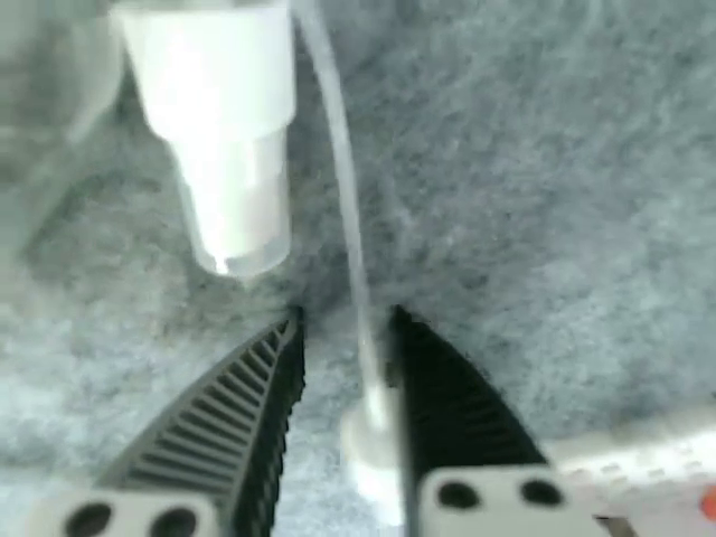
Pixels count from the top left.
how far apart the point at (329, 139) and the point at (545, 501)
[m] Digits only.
0.07
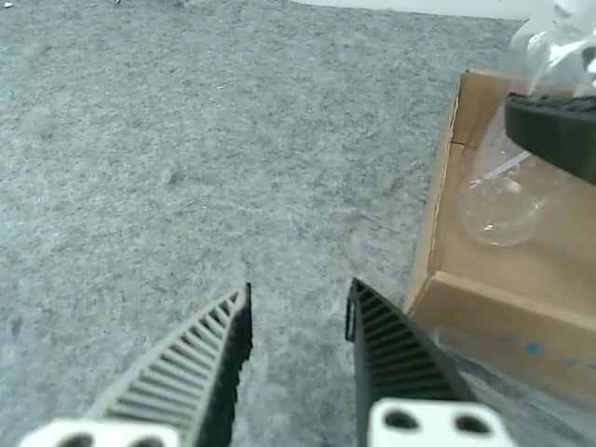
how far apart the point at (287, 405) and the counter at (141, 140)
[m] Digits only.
0.21
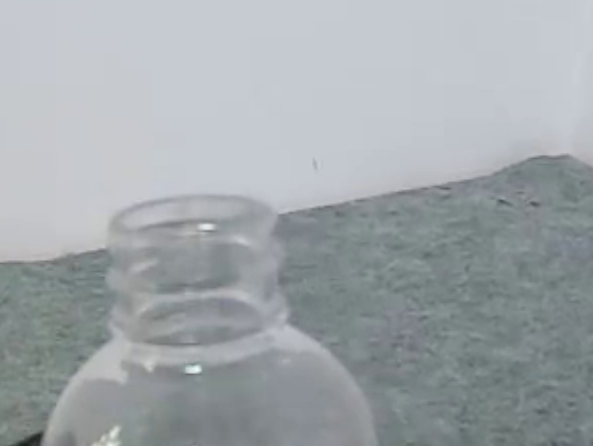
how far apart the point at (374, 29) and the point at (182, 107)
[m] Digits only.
0.13
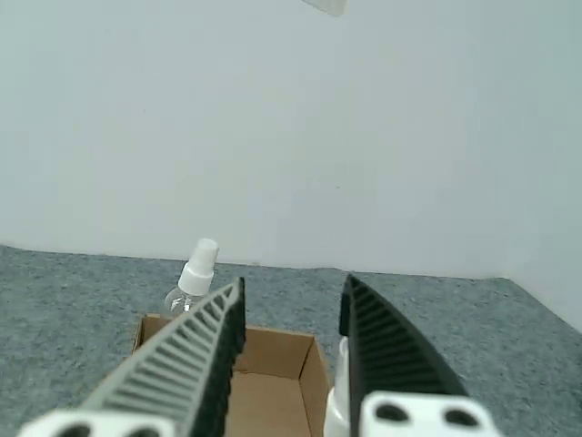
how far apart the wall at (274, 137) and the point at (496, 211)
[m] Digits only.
0.47
